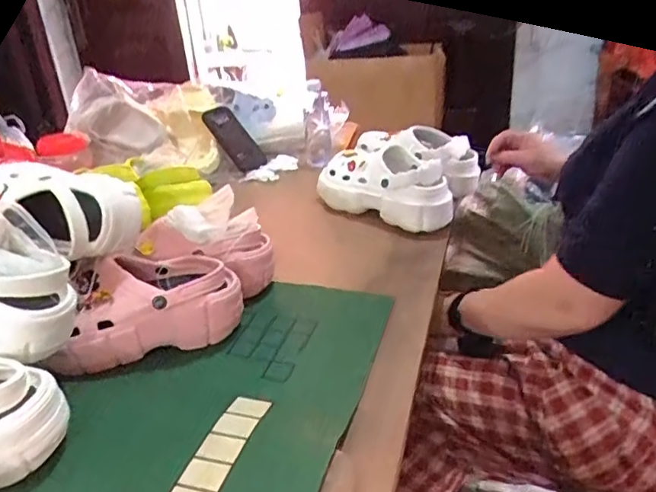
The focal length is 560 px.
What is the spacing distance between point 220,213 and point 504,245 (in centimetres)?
60.9

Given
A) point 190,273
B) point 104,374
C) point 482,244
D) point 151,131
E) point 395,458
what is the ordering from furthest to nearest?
1. point 482,244
2. point 151,131
3. point 190,273
4. point 104,374
5. point 395,458

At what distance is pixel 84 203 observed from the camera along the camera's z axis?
2.031ft

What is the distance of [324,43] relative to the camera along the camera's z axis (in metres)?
2.669

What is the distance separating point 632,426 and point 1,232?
75.1 centimetres

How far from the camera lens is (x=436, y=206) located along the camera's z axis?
880 mm

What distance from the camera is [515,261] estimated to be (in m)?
1.110

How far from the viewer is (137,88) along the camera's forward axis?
109.5cm

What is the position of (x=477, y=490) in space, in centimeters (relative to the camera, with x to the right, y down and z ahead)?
(31.4, 51.5, 116.9)

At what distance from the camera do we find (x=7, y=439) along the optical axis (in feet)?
1.555

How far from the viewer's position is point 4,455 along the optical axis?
0.473m

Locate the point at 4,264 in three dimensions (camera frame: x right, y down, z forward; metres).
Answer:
(-0.322, 0.019, 0.554)

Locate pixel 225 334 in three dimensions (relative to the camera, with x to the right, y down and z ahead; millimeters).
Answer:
(-124, 108, 677)

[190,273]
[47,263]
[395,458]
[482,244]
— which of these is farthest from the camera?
[482,244]

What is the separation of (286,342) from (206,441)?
0.160m

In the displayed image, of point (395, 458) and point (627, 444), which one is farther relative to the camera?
point (627, 444)

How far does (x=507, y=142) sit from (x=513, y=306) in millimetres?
308

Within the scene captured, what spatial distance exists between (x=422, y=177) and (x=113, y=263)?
1.569 feet

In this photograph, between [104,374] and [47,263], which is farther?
[104,374]

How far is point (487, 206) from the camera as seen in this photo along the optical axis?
1.099m

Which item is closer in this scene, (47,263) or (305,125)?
(47,263)

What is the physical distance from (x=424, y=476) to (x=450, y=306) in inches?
11.18

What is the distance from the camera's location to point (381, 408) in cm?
55.8
